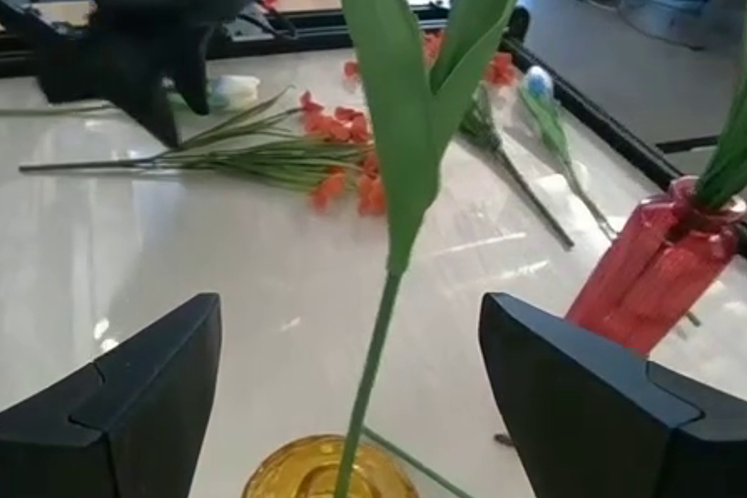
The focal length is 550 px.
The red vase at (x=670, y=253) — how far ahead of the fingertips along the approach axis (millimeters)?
159 mm.
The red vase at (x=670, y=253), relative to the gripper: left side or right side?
Right.
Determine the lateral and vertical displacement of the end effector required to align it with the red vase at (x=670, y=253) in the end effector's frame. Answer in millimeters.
Right: 173 mm, down: 54 mm.
